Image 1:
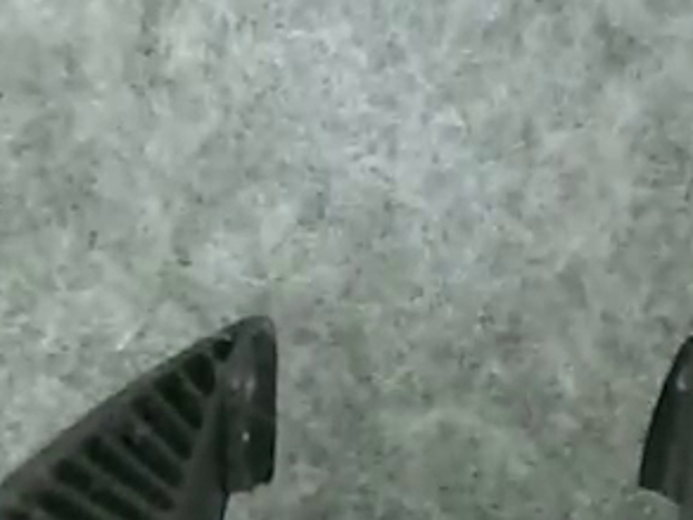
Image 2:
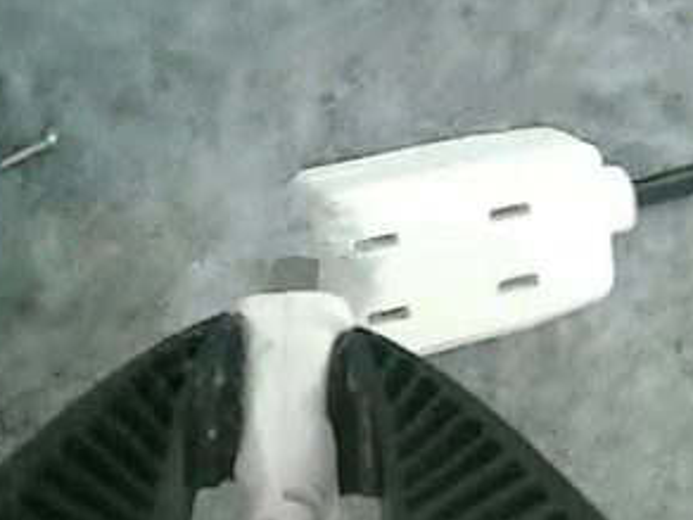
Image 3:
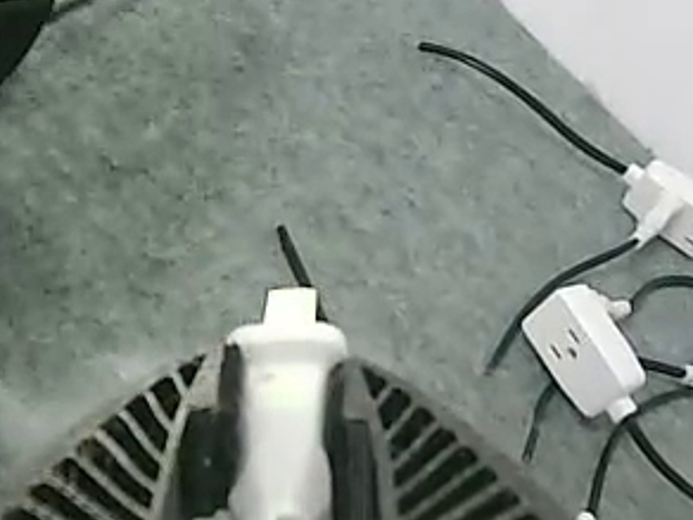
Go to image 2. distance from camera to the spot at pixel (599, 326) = 199 mm
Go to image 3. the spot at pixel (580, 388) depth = 449 mm
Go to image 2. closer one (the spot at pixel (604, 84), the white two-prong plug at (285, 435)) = The white two-prong plug at (285, 435)
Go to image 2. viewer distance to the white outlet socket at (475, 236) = 165 mm
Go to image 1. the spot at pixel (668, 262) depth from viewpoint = 147 mm
